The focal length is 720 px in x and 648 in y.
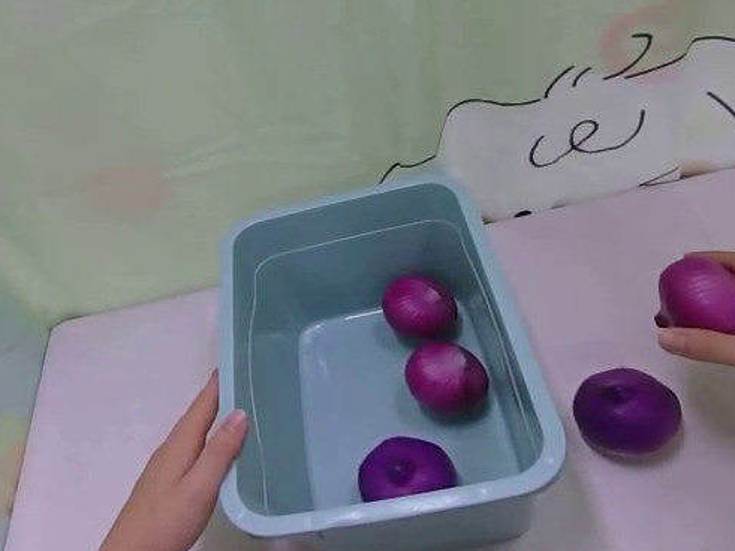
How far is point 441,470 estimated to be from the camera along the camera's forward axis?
0.602m

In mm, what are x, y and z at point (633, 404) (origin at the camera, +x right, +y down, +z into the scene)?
(208, 111, 592)

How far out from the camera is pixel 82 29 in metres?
0.540

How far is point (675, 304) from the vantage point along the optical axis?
52.7cm

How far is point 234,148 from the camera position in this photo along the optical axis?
672mm

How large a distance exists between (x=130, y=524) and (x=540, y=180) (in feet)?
1.860

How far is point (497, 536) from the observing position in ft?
1.944

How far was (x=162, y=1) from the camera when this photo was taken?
52.6 cm

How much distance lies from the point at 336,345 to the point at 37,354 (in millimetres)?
362

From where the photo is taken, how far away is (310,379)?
724mm

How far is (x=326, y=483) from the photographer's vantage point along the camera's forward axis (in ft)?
2.146

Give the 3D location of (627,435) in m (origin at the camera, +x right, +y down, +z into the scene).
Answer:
(0.203, 0.138, 0.593)

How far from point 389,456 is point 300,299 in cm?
22.1

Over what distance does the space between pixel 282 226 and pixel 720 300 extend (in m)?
0.357

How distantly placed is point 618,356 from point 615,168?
9.61 inches

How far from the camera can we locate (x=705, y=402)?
64.3 cm

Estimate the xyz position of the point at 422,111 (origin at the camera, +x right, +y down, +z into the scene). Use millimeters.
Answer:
(49, -165, 647)
